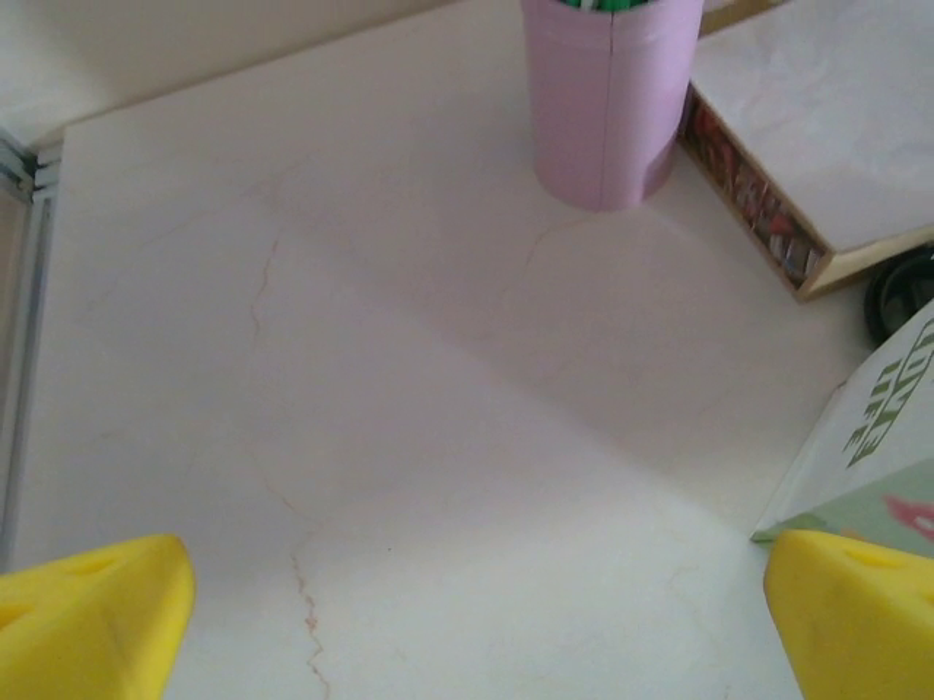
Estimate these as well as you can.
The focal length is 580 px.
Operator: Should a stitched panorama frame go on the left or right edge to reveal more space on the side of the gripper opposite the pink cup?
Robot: left
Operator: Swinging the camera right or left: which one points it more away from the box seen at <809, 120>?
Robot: left
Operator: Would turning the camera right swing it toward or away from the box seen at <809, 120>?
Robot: toward
